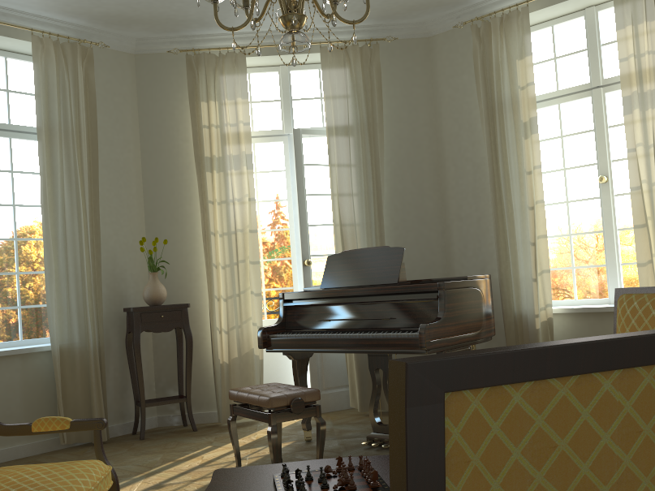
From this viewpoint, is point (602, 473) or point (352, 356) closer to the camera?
point (602, 473)

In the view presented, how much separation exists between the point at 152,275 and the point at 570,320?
3.60 m

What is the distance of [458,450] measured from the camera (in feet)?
2.81

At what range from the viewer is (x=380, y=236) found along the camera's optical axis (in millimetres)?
6580

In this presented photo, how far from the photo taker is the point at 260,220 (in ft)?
23.2

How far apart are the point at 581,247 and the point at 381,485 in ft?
14.7

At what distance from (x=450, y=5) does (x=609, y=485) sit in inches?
240

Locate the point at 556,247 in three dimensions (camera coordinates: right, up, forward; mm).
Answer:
(2036, -15, 6431)

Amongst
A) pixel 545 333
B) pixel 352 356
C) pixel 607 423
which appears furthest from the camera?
pixel 352 356

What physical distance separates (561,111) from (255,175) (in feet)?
9.51

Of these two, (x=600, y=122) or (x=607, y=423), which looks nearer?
(x=607, y=423)

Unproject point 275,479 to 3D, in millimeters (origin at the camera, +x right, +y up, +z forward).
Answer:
(-183, -824, 2520)

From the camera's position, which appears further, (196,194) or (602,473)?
(196,194)

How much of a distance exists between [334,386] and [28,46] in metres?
4.06

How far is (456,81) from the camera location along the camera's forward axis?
674 centimetres

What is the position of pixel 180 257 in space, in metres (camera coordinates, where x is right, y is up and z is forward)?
(-1.37, -0.11, 6.70)

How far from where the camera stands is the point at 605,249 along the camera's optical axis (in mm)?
6122

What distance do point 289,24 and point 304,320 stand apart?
9.41 ft

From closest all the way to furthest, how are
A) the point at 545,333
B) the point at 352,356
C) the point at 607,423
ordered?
the point at 607,423, the point at 545,333, the point at 352,356

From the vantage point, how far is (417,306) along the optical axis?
15.4 ft

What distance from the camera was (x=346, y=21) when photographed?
9.56 ft

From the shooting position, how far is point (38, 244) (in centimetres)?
624

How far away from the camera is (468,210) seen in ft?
21.8
